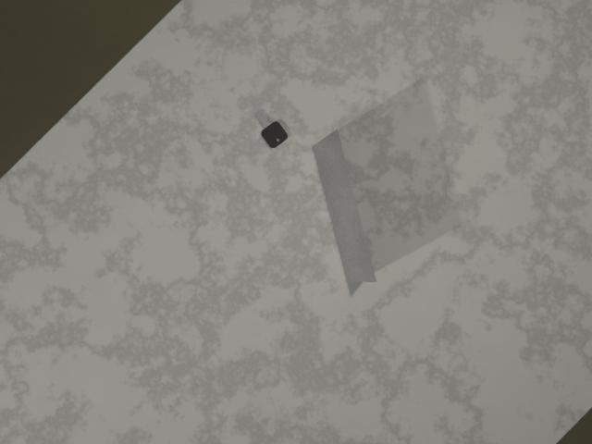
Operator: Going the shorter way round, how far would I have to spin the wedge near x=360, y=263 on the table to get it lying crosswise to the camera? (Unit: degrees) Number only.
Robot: 76
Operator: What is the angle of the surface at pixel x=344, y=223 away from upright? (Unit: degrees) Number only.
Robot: 21
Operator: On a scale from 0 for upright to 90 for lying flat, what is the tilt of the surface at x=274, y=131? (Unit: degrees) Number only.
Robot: 90
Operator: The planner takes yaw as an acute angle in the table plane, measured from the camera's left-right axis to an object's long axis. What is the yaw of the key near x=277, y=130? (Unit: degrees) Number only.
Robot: 54
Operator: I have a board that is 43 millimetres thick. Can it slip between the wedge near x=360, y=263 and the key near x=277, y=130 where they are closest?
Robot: no
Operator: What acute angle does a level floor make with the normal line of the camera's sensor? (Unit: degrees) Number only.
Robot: 89
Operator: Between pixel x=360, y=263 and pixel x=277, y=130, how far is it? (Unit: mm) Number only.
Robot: 174
